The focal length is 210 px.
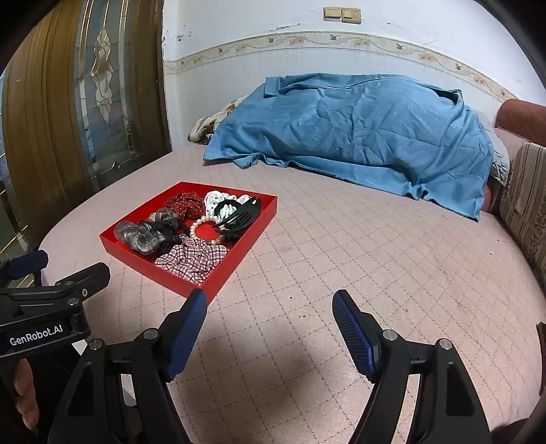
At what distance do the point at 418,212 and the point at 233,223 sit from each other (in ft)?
1.394

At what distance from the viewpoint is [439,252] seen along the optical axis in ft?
0.964

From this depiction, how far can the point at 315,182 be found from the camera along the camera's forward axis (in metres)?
0.521

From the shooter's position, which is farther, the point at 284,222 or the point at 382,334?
the point at 284,222

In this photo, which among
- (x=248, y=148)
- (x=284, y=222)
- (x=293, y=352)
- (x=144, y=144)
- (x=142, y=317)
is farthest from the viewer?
(x=144, y=144)

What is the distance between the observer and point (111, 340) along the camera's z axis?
17.2 cm

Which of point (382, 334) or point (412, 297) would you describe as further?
point (412, 297)

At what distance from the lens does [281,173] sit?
0.575 metres

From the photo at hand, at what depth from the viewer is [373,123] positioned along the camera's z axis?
48.1cm

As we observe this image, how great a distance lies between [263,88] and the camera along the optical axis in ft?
2.526

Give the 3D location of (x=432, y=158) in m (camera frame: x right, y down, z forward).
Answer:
(0.476, -0.226, 0.443)

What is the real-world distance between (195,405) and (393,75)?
105.9 centimetres

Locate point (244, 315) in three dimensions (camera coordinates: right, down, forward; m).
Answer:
(-0.027, 0.086, 0.216)

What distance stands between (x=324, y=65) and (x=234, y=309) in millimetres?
987

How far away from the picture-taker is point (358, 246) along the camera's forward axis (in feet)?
1.043

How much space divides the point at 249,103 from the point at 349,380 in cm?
91.2

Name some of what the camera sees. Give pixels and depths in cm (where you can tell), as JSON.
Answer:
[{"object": "red checked scrunchie", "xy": [192, 261], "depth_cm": 23.8}, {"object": "striped cushion", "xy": [527, 204]}, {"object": "shallow red tray", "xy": [135, 258], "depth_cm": 23.7}, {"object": "blue cloth", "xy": [358, 136], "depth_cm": 51.2}, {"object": "grey-black scrunchie", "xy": [145, 234], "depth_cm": 25.0}, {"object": "pearl bracelet", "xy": [204, 229]}]

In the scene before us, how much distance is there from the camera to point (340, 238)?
1.095 feet
